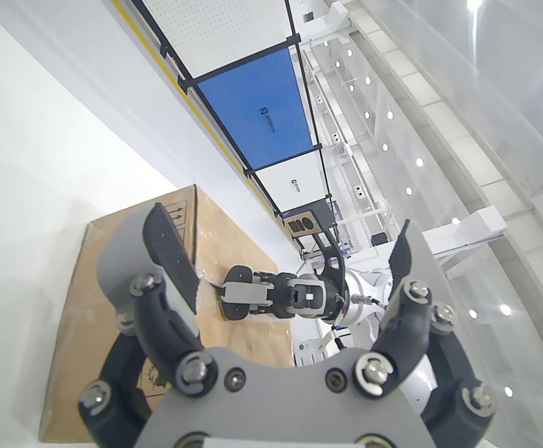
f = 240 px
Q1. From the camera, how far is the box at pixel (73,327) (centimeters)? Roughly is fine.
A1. Approximately 25 cm.

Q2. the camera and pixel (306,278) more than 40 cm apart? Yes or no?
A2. No.

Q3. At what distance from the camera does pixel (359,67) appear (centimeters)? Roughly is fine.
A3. Somewhere near 998 cm.

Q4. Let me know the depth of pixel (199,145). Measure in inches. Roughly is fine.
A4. Pixel (199,145) sits about 91 in away.

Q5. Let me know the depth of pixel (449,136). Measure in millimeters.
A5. 7941 mm.

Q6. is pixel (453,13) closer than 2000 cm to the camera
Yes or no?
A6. Yes.

